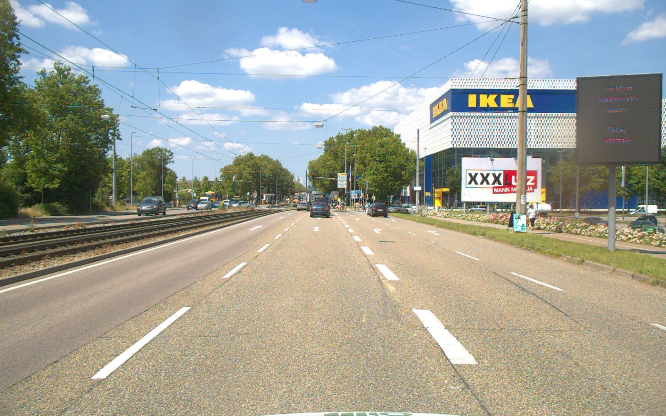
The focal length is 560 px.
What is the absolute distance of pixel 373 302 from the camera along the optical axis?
8.72 meters

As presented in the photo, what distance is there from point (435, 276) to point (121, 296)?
6.37m

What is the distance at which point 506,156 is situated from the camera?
5646 cm

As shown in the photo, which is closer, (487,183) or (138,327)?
(138,327)

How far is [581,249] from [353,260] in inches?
323

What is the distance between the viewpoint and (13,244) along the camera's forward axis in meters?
18.0

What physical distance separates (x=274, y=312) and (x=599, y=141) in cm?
1412

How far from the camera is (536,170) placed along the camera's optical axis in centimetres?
5595

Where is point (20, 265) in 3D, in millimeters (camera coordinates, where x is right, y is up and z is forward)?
(-7185, -1307, 12644)

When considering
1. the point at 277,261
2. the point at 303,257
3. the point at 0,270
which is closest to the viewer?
the point at 0,270

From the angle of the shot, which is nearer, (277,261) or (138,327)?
(138,327)

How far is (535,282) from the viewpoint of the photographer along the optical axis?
1152 cm

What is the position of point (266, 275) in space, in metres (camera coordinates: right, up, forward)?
(-1.49, -1.40, 11.54)

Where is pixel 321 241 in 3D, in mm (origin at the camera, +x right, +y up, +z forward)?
(-641, -1353, 21367)

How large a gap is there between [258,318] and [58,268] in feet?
20.9

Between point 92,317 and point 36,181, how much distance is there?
5281cm

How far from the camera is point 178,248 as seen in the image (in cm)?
1753

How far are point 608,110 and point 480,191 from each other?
39221 mm

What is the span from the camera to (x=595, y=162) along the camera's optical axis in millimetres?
17886

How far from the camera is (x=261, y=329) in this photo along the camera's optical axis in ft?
22.0

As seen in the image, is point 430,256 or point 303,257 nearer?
point 303,257

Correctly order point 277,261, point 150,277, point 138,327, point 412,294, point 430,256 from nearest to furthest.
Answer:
1. point 138,327
2. point 412,294
3. point 150,277
4. point 277,261
5. point 430,256

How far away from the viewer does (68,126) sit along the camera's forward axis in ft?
183
